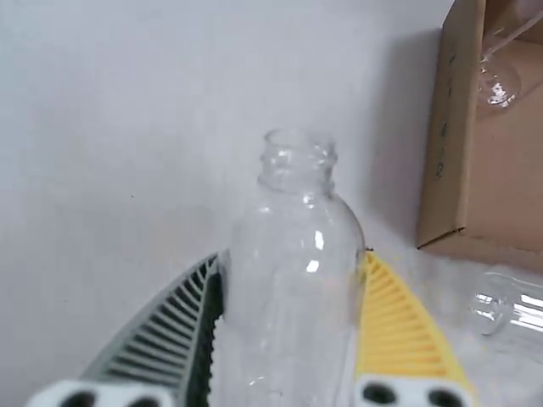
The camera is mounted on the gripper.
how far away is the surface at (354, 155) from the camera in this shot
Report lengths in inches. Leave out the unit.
8.6
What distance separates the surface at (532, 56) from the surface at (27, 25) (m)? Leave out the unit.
0.327
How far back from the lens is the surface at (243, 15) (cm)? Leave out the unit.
24.7
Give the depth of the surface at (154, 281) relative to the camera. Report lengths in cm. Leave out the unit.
20.3
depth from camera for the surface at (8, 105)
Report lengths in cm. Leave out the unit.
23.9
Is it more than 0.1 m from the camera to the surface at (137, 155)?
yep
